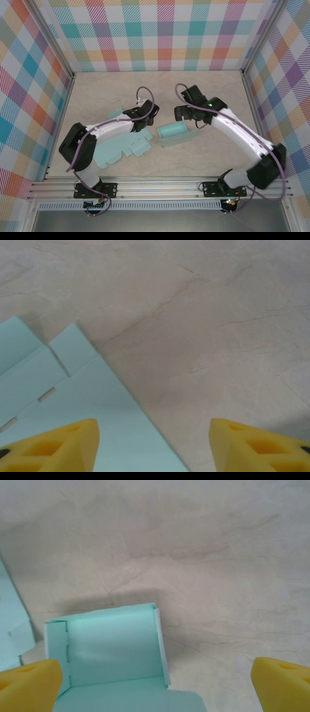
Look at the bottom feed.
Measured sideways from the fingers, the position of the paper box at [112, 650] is 6 cm to the left.
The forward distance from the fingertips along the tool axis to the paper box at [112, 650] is 15 cm.
